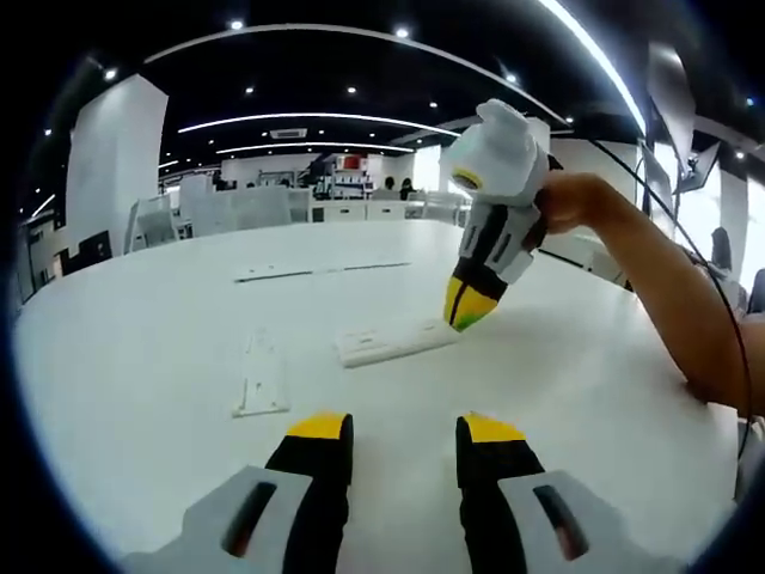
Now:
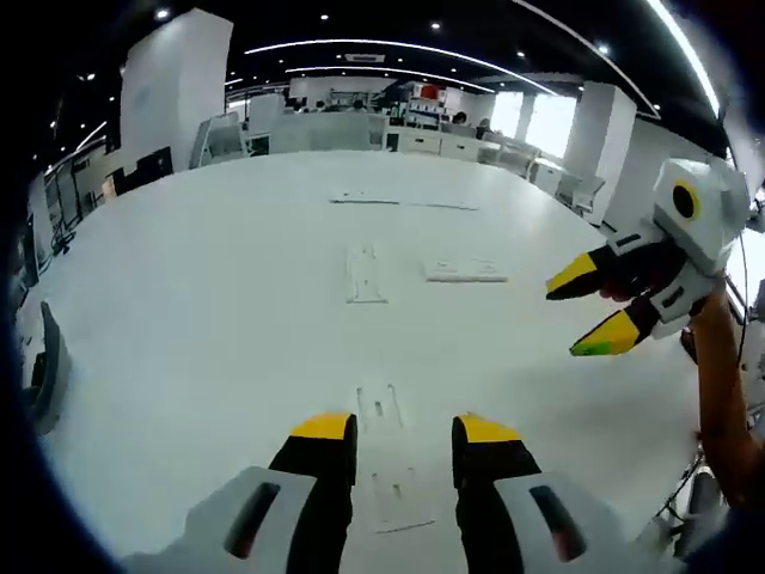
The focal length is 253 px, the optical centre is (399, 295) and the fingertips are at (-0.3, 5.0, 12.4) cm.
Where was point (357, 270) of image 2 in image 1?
[248, 370]
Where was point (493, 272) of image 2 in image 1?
[433, 334]
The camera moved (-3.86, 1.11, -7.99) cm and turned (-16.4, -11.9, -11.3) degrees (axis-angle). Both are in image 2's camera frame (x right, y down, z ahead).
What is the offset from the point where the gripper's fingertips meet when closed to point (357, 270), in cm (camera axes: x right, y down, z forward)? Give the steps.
Same point in image 1: (248, 370)
Lens distortion: too large to triangulate
Depth ≈ 27.9 cm
Right of the camera = (x - centre x) × depth / focal length = (357 - 399) × 27.9 / 253 = -4.6 cm
Down from the camera = (y - centre y) × depth / focal length = (270 - 295) × 27.9 / 253 = -2.8 cm
From the fingertips = (right, down, depth) - fingertips = (-4.6, -2.8, 27.9) - (-0.3, 5.0, 12.4) = (-4.3, -7.8, 15.5) cm
Would the fingertips close on that exact spot? no
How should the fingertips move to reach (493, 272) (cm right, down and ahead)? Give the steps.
Same point in image 1: (433, 334)
Lens distortion: small
With the camera's turn undone = (433, 334) rotated by (16.4, 11.9, 11.3) degrees = (487, 273)
Disparity in x = 487 - 493 = -6 px, too small to triangulate
Depth ≈ 30.7 cm
Right of the camera ≈ 12.0 cm
Down from the camera ≈ -3.1 cm
From the fingertips = (right, down, depth) - fingertips = (12.0, -3.1, 30.7) - (-0.3, 5.0, 12.4) = (12.3, -8.1, 18.3) cm
Would the fingertips close on that exact spot? no
